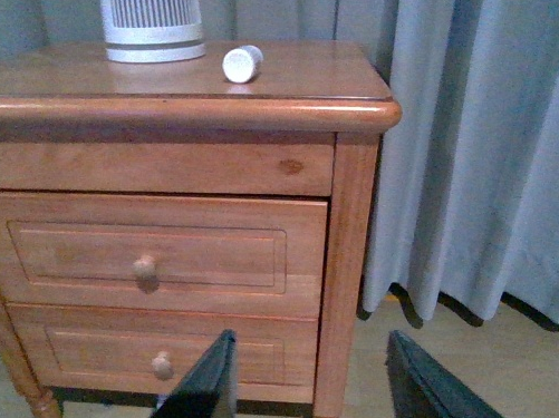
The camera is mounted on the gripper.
Prompt: Say whether the arm needs to shift left or right to align with the medicine bottle at (x=242, y=62).
Response: left

Prompt: Compute the depth of the medicine bottle at (x=242, y=62) in camera coordinates. Give it in millimeters. A rough figure will do. Number only.
Response: 416

Prompt: wrist cam: the medicine bottle at (x=242, y=62) above or below the jaws' center line, how far
Give it in millimeters. A rough figure will do.
Response: up 11

